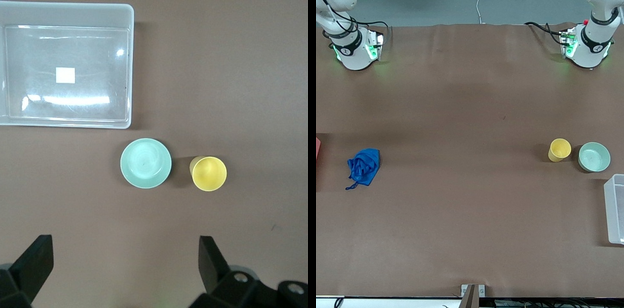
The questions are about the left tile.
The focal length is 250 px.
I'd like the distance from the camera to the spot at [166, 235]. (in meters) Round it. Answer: Its depth is about 0.66 meters.
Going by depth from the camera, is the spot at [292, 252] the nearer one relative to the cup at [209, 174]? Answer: No
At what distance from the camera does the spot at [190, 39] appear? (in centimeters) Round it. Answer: 59 centimeters.
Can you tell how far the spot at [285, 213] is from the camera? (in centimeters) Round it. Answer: That's 66 centimeters.
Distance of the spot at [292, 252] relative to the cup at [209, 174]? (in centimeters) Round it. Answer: Approximately 34 centimeters.
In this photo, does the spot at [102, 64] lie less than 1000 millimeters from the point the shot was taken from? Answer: Yes
